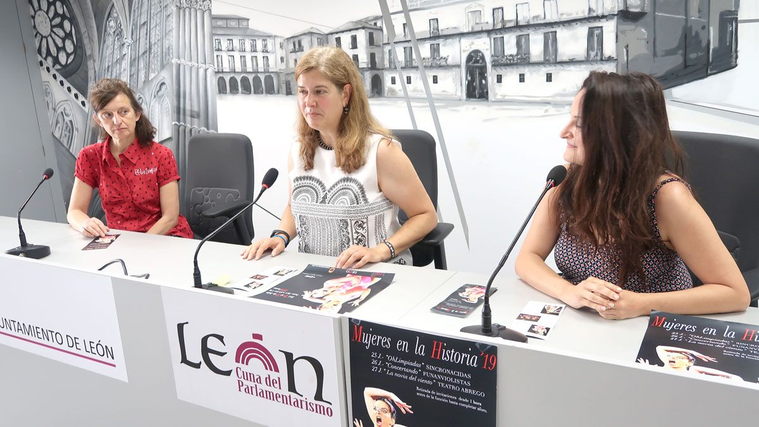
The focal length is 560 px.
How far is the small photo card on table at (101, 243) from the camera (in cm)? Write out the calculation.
Edge pixels: (82, 249), (120, 234)
True size across the view ≈ 15.3 cm
Size in the image = √((120 − 82)² + (249 − 234)²) = 41 px
Distance from the camera = focal length × true size ÷ size in the image = 560 × 15.3 ÷ 41 = 209.0 cm
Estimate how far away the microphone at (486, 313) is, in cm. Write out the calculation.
Edge pixels: (566, 168), (474, 334)
True size across the view ≈ 36.7 cm
Size in the image = √((566 − 474)² + (334 − 168)²) = 190 px
Distance from the camera = focal length × true size ÷ size in the image = 560 × 36.7 ÷ 190 = 108.2 cm
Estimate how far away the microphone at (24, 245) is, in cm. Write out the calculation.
Edge pixels: (46, 169), (42, 258)
True size across the view ≈ 30.1 cm
Size in the image = √((46 − 42)² + (258 − 169)²) = 89 px
Distance from the camera = focal length × true size ÷ size in the image = 560 × 30.1 ÷ 89 = 189.4 cm
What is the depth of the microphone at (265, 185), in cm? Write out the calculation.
Edge pixels: (270, 168), (222, 291)
True size across the view ≈ 35.8 cm
Size in the image = √((270 − 222)² + (291 − 168)²) = 132 px
Distance from the camera = focal length × true size ÷ size in the image = 560 × 35.8 ÷ 132 = 151.9 cm
